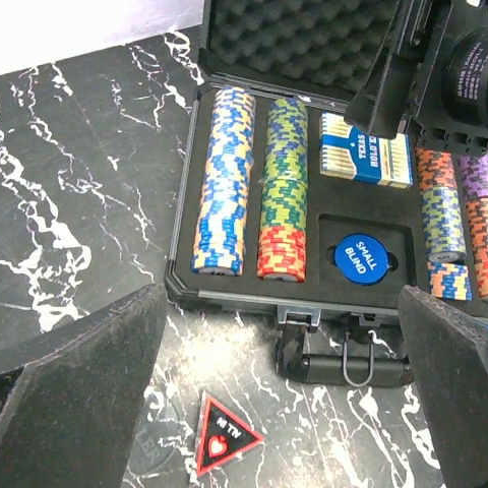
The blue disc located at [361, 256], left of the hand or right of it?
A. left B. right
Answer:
B
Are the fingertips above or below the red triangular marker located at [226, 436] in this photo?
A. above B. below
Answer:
A
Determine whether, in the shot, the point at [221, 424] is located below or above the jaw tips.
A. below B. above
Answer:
A
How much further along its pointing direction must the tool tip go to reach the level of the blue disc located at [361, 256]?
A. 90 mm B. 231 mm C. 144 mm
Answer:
C
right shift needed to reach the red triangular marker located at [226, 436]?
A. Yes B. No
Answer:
B
